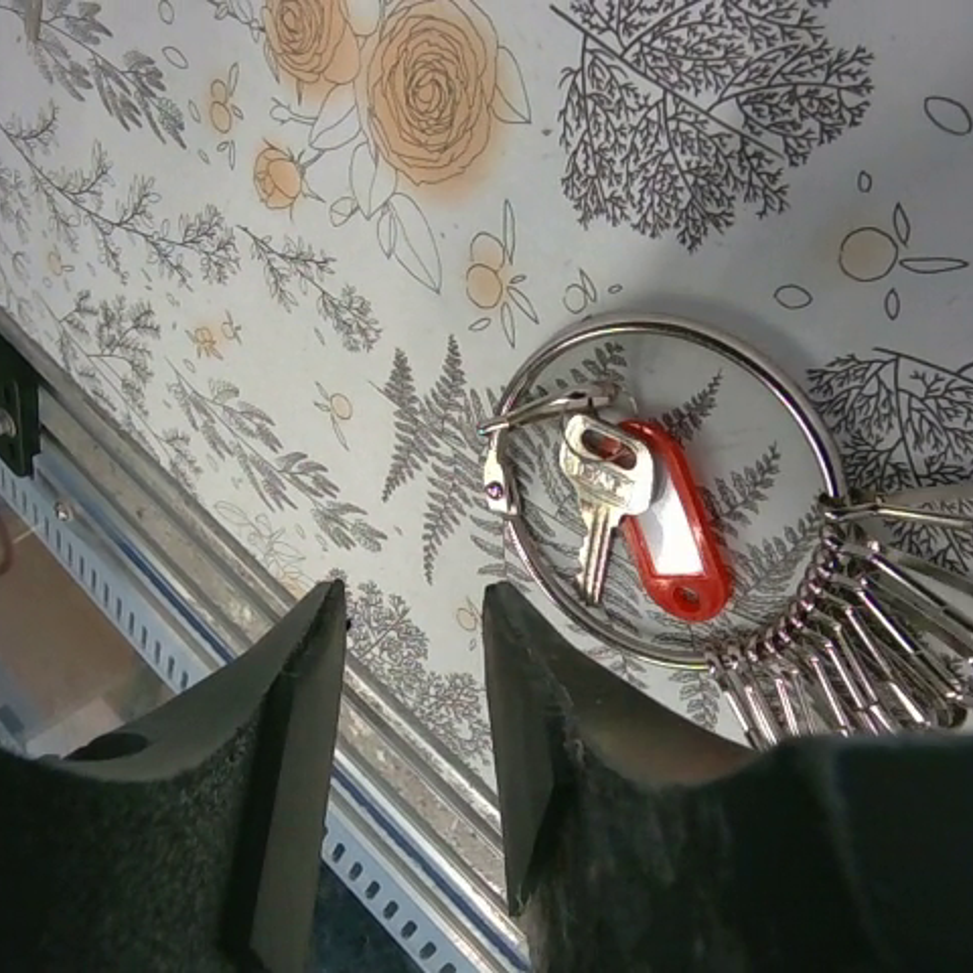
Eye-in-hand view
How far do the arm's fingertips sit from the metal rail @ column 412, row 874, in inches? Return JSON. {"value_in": 8}
